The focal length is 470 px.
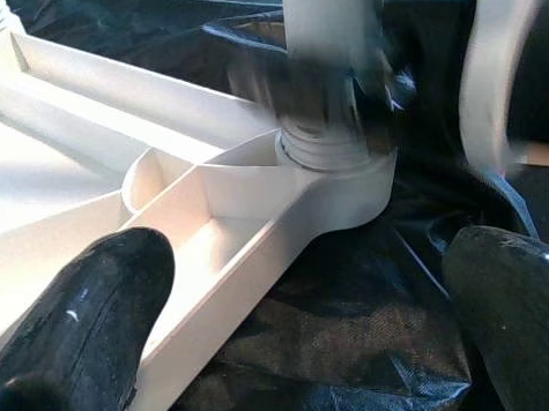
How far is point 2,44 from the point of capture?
312 millimetres

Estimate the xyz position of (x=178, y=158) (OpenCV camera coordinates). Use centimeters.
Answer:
(-3.9, -1.9, 19.3)

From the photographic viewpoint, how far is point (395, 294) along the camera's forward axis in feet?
0.563

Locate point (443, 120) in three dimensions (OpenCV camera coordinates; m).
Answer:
(0.048, -0.024, 0.134)

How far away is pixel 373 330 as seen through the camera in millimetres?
163

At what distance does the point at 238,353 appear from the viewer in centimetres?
16.1

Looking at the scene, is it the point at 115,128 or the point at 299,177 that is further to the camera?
the point at 115,128

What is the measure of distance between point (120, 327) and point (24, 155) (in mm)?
220

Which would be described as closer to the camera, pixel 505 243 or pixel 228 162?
pixel 505 243

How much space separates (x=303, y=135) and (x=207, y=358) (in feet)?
0.280

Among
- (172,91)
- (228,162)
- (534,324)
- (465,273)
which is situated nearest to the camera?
(534,324)

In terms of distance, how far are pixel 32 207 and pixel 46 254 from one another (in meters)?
0.053

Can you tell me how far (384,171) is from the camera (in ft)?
0.607

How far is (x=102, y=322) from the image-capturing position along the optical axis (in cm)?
6.7

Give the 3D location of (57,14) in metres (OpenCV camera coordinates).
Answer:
(-0.194, -0.171, 0.417)

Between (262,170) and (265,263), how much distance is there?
0.119 feet

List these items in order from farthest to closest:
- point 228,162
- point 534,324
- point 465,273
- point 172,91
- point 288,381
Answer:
point 172,91 > point 228,162 > point 288,381 > point 465,273 > point 534,324

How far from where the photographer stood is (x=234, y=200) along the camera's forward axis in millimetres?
189

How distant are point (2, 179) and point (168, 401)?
16.4cm

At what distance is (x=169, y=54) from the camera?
326 millimetres

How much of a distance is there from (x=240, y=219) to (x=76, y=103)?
0.131 metres

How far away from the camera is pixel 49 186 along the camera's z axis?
23.2 cm

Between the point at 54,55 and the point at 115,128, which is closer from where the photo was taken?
the point at 115,128
